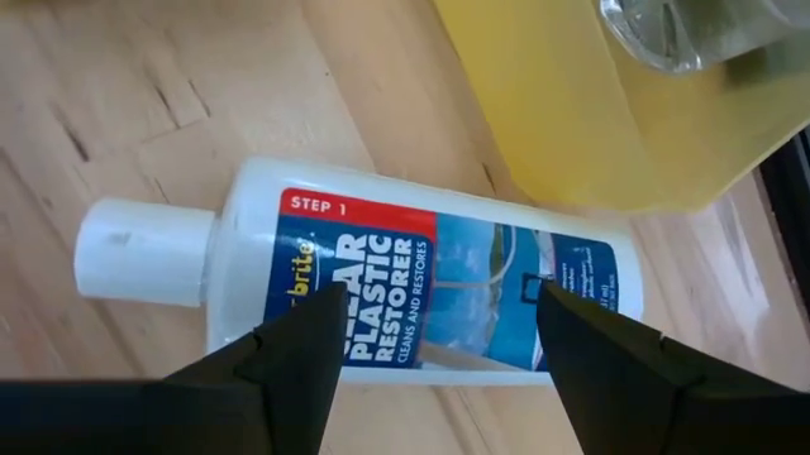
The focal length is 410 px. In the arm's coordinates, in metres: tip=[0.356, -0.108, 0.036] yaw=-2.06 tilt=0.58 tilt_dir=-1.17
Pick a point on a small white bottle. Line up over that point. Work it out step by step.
Small white bottle: pixel (380, 286)
Going straight down, the gripper lands at: (422, 295)
Offset right in the picture: about -0.013 m
Offset up in the picture: about 0.003 m
Picture right, in the arm's axes = (cos(yaw), sin(yaw)) = (cos(-2.06), sin(-2.06)) = (-0.470, -0.883)
Picture up, in the arm's axes = (-sin(yaw), cos(yaw)) = (0.883, -0.470)
Move = offset right * picture right + offset up * picture up = -0.013 * (-0.470, -0.883) + 0.003 * (0.883, -0.470) = (0.009, 0.010) m
Goal = tip + move = (0.356, -0.108) + (0.009, 0.010) = (0.365, -0.098) m
Length of the move = sqrt(0.009^2 + 0.010^2) = 0.013 m
Lined up before the move (within 0.02 m)? 0.013 < 0.02, so yes
